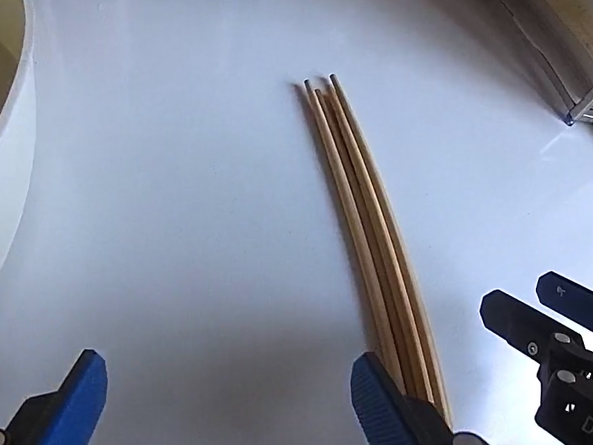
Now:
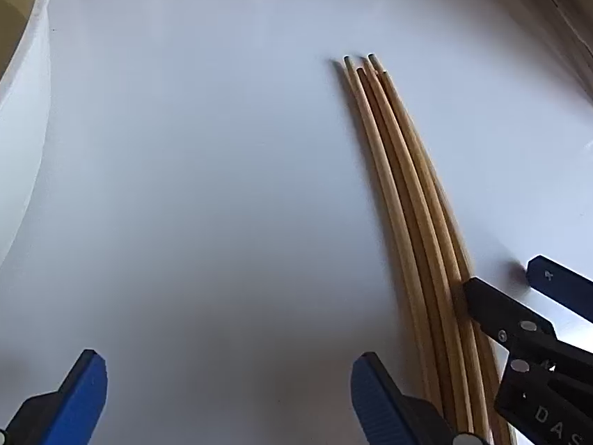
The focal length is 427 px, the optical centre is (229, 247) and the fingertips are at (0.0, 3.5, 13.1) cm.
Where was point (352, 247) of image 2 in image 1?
[317, 261]
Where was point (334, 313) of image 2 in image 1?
[304, 322]
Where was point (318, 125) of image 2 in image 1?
[281, 145]
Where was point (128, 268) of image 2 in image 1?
[112, 280]
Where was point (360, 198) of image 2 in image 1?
[323, 214]
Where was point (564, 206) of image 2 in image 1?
[520, 214]
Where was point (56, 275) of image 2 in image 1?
[46, 286]
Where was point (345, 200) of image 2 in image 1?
[309, 215]
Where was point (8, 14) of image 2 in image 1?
out of view
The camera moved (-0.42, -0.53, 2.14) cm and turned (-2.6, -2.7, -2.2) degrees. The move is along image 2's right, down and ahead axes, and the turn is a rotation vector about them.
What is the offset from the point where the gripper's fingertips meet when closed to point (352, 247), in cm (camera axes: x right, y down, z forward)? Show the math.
Same point in image 1: (317, 261)
Lens distortion: too large to triangulate
Estimated depth ~ 18.3 cm
Right of the camera = (x - centre x) * depth / focal length = (352 - 229) * 18.3 / 427 = 5.3 cm
Down from the camera = (y - centre y) * depth / focal length = (247 - 247) * 18.3 / 427 = 0.0 cm
Offset = (right, down, depth) - fingertips = (5.3, 0.0, 18.3) - (0.0, 3.5, 13.1) = (5.3, -3.5, 5.2) cm
Would closing now pinch that exact spot? no
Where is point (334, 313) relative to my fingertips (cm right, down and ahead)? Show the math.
Same point in image 1: (304, 322)
Lens distortion: too large to triangulate
Estimated depth ~ 17.1 cm
Right of the camera = (x - centre x) * depth / focal length = (334 - 229) * 17.1 / 427 = 4.2 cm
Down from the camera = (y - centre y) * depth / focal length = (313 - 247) * 17.1 / 427 = 2.6 cm
Offset = (right, down, depth) - fingertips = (4.2, 2.6, 17.1) - (0.0, 3.5, 13.1) = (4.2, -0.9, 4.0) cm
Would closing now pinch that exact spot? no
